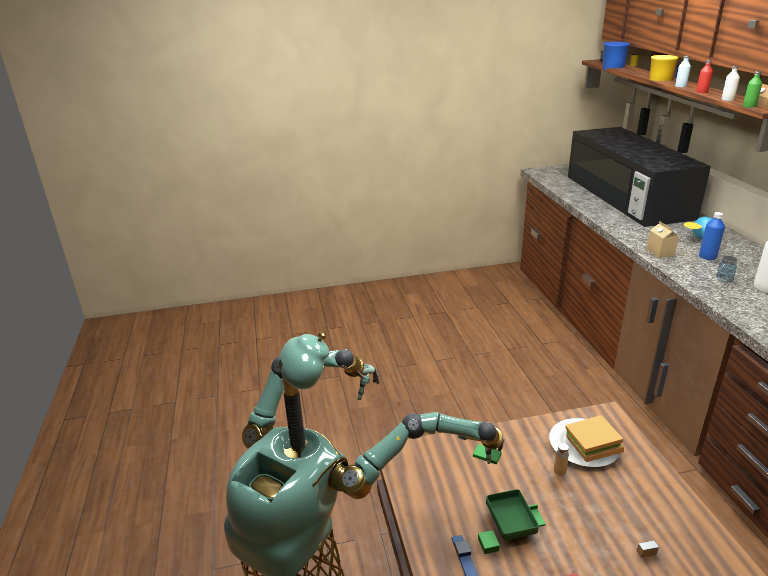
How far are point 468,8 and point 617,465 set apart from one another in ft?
11.97

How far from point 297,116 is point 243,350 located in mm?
1841

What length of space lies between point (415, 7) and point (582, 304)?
99.81 inches

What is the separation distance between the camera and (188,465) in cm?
357.4

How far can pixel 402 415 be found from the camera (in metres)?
3.90

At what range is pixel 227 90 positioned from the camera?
448.9 cm

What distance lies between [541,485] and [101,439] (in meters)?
2.86

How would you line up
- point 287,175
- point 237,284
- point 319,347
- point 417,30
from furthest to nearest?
point 237,284 > point 287,175 > point 417,30 > point 319,347

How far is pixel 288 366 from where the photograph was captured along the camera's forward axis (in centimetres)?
159.4

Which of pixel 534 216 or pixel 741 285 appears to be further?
pixel 534 216

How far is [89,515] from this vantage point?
3.27 meters

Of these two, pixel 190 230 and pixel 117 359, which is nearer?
pixel 117 359

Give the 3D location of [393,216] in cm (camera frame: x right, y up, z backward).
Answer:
(8.2, 61.9, -525.7)

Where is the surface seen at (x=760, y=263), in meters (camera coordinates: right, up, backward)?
(2.018, 0.131, -3.257)

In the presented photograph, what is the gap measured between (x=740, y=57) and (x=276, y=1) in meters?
2.99

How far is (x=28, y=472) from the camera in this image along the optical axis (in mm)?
3565

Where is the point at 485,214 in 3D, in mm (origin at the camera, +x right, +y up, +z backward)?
(909, 658, -5444)

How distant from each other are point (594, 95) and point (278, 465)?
14.882 ft

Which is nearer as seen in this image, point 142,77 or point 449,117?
point 142,77

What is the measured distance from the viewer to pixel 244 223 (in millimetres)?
4995

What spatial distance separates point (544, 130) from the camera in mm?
5188

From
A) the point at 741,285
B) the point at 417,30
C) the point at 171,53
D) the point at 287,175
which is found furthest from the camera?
the point at 287,175

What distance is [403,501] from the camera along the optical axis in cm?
208.9
